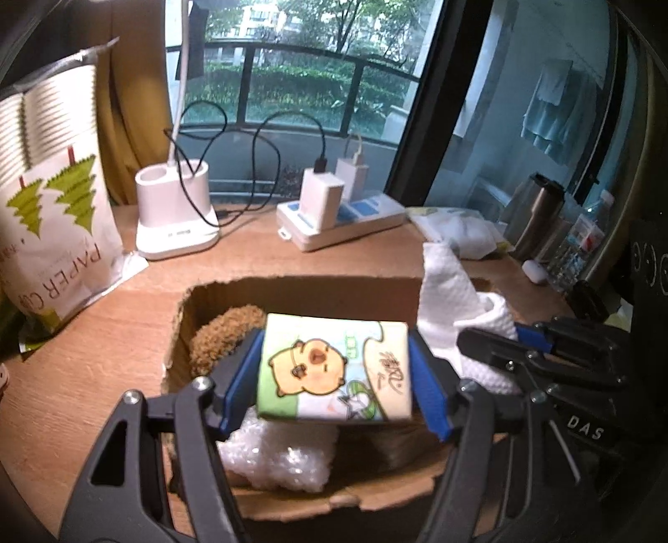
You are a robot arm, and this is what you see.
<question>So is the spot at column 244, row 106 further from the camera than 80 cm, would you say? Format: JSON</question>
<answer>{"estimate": false}</answer>
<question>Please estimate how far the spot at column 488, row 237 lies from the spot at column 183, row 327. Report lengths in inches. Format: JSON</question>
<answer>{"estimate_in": 16.5}</answer>
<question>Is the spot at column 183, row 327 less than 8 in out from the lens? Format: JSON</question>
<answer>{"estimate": true}</answer>
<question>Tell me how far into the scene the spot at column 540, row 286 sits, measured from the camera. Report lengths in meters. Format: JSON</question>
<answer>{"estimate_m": 0.356}</answer>
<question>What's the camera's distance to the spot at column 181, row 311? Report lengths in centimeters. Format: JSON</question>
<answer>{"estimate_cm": 12.4}</answer>
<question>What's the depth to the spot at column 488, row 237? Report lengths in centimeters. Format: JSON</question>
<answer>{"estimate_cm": 35.9}</answer>
